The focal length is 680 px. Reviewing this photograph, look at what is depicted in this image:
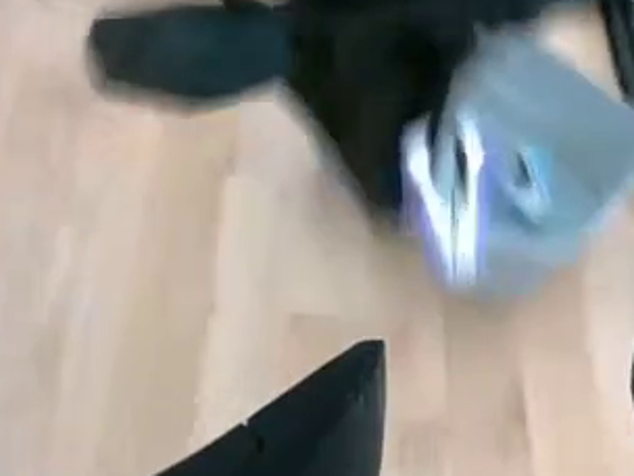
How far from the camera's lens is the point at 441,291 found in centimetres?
42.4

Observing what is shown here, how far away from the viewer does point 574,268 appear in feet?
1.43

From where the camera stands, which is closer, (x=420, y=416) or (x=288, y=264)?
(x=420, y=416)

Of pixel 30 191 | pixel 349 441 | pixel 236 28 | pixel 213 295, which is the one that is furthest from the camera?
pixel 30 191

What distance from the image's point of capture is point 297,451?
69 millimetres

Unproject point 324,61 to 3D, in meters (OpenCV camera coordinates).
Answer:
(0.003, -0.052, 0.204)

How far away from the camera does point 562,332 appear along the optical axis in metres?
0.41

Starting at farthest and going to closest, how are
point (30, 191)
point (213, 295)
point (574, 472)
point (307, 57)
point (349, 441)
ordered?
point (30, 191) → point (213, 295) → point (574, 472) → point (307, 57) → point (349, 441)

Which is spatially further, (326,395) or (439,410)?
(439,410)

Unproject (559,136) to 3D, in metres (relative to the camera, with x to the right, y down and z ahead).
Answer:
(0.171, -0.072, 0.457)

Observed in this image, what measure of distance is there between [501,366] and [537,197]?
0.396 ft

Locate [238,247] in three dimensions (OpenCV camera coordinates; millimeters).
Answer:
(-46, 6, 436)

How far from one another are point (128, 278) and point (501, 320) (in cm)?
22.6

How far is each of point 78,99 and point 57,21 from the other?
7.4 cm

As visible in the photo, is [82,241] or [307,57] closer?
[307,57]

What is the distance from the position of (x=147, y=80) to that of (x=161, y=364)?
0.816ft

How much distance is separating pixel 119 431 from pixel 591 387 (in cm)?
27.0

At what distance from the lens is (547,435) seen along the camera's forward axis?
0.38 m

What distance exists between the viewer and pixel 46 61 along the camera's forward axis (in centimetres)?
50.4

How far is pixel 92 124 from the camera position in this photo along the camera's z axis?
479mm

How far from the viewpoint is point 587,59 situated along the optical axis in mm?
533

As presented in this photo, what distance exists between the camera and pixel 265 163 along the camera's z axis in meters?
0.47

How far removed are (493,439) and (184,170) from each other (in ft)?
0.85
